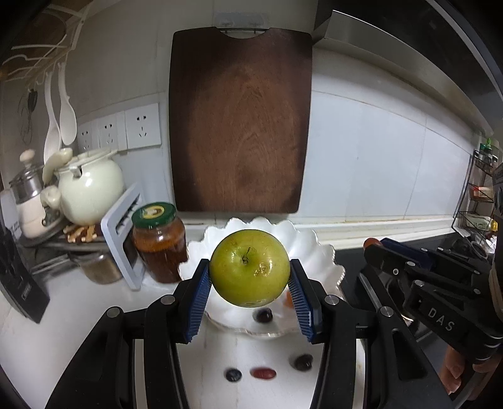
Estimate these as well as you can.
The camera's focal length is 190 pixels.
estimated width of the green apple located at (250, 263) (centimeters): 4.5
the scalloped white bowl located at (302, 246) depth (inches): 16.1
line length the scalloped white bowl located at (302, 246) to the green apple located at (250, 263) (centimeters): 33.4
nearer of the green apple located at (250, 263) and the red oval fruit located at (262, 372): green apple
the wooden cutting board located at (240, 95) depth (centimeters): 30.2
